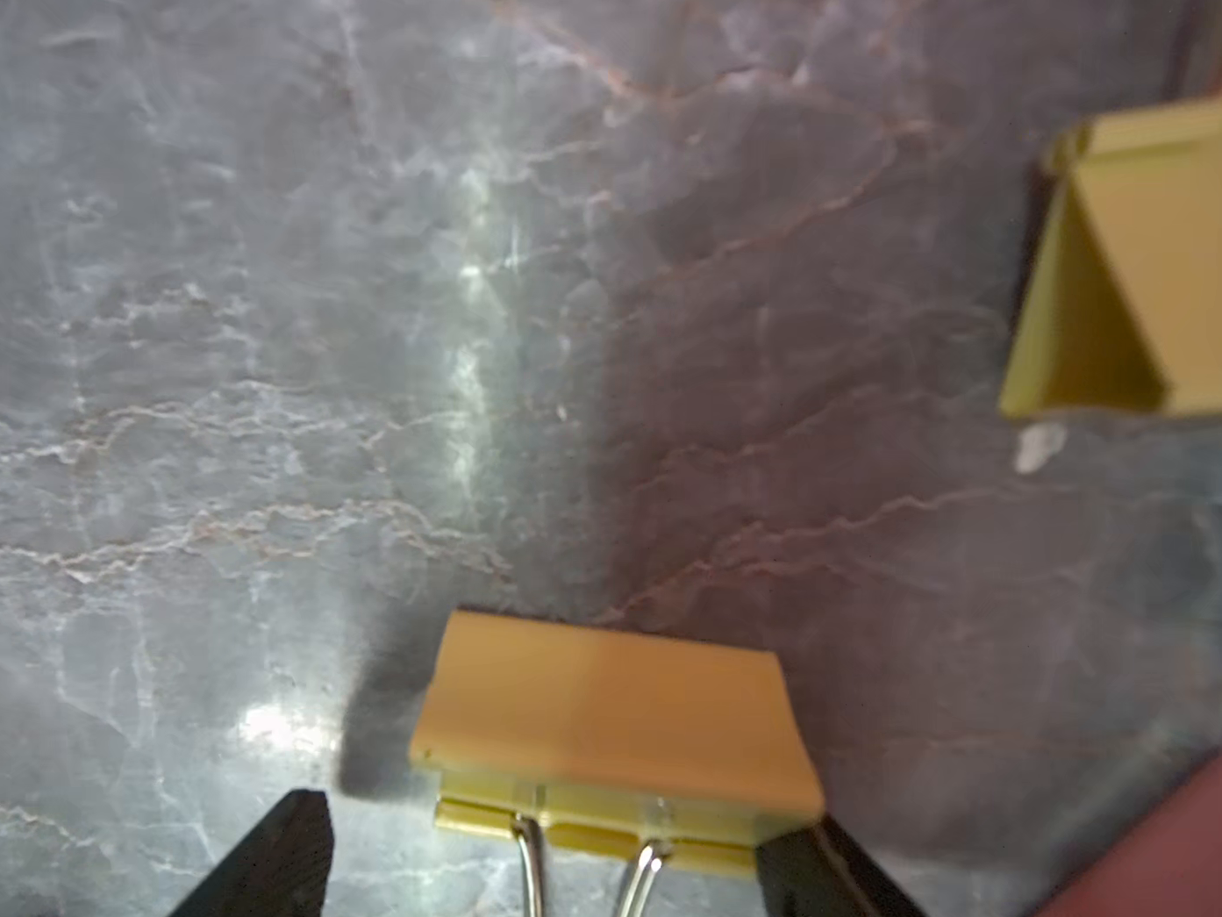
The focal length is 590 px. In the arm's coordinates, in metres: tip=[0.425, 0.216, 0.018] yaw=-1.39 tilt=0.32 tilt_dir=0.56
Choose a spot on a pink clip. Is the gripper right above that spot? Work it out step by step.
Pink clip: at (1207, 902)
Going straight down, the gripper lands at: (537, 827)
Gap right in the picture ~ 0.095 m
Gap up in the picture ~ -0.001 m
Picture right, in the arm's axes = (cos(yaw), sin(yaw)) = (cos(-1.39), sin(-1.39)) = (0.180, -0.984)
Picture up, in the arm's axes = (-sin(yaw), cos(yaw)) = (0.984, 0.180)
Move = gap right * picture right + gap up * picture up = 0.095 * (0.180, -0.984) + (-0.001) * (0.984, 0.180) = (0.016, -0.094) m
Goal = tip + move = (0.425, 0.216) + (0.016, -0.094) = (0.441, 0.122) m
Distance to move = sqrt(0.016**2 + (-0.094)**2) = 0.095 m
Lined up (within 0.02 m)? 0.095 >= 0.02, so no
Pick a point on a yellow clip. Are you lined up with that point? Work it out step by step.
Yellow clip: at (615, 711)
Going straight down, the gripper lands at: (537, 827)
Gap right in the picture ~ 0.012 m
Gap up in the picture ~ 0.024 m
Picture right, in the arm's axes = (cos(yaw), sin(yaw)) = (cos(-1.39), sin(-1.39)) = (0.180, -0.984)
Picture up, in the arm's axes = (-sin(yaw), cos(yaw)) = (0.984, 0.180)
Move = gap right * picture right + gap up * picture up = 0.012 * (0.180, -0.984) + 0.024 * (0.984, 0.180) = (0.026, -0.007) m
Goal = tip + move = (0.425, 0.216) + (0.026, -0.007) = (0.451, 0.209) m
Distance to move = sqrt(0.026**2 + (-0.007)**2) = 0.027 m
Lined up (within 0.02 m)? 0.027 >= 0.02, so no
